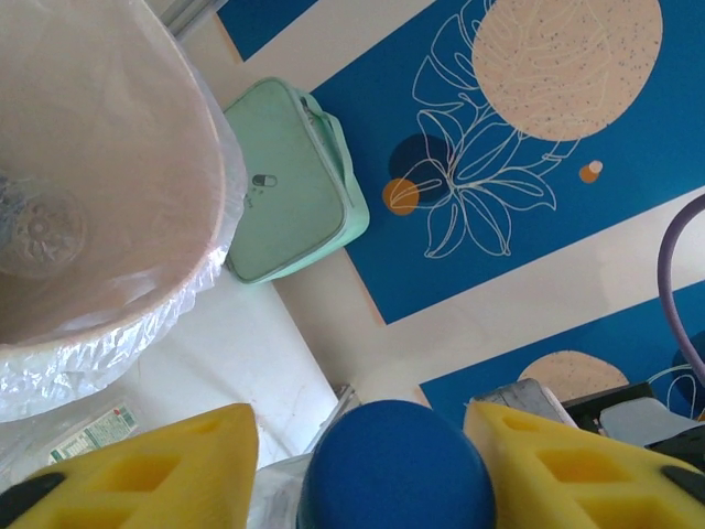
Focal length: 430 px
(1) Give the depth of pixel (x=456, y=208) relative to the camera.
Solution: 69.2 cm
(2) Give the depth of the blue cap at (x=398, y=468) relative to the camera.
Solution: 7.1 cm
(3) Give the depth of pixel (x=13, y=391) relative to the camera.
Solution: 12.8 cm
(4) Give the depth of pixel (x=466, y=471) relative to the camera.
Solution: 7.1 cm
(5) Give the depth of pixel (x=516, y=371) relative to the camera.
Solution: 72.0 cm
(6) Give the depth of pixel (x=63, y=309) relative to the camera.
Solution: 27.3 cm
